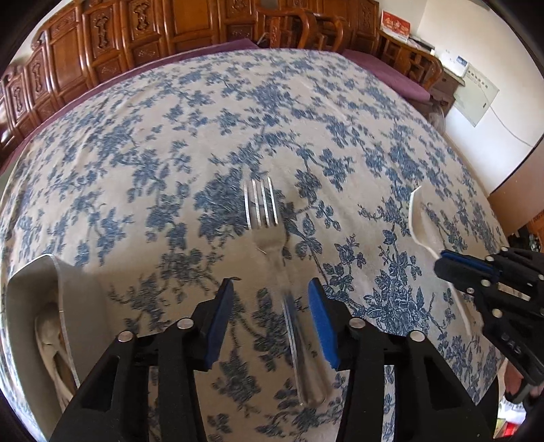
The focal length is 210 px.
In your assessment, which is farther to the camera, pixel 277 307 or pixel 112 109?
pixel 112 109

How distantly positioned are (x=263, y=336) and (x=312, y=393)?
57 mm

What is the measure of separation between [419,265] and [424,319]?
0.052 metres

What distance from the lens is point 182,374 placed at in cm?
4.8

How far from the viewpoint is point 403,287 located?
0.151 metres

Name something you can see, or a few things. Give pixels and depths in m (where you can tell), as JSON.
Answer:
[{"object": "white spoon", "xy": [47, 340]}, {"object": "grey metal utensil tray", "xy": [30, 282]}, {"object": "metal fork", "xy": [263, 217], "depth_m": 0.170}, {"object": "flowered tablecloth", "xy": [238, 119], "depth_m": 0.225}]

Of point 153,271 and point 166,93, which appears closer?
point 153,271

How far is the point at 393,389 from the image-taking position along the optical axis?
0.366 feet

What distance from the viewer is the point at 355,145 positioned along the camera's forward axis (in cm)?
22.3

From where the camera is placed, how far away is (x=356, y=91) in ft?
0.991

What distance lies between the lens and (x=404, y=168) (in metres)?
0.217

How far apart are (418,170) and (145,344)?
318 millimetres

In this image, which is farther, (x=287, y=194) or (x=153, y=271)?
(x=287, y=194)

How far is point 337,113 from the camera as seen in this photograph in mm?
253

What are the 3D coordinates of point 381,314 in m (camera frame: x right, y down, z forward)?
(0.088, 0.066, 0.140)

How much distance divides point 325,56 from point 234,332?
2.042 feet

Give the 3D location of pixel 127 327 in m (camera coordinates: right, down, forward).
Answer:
(-0.111, 0.074, 0.121)

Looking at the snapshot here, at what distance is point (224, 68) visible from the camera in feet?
1.020
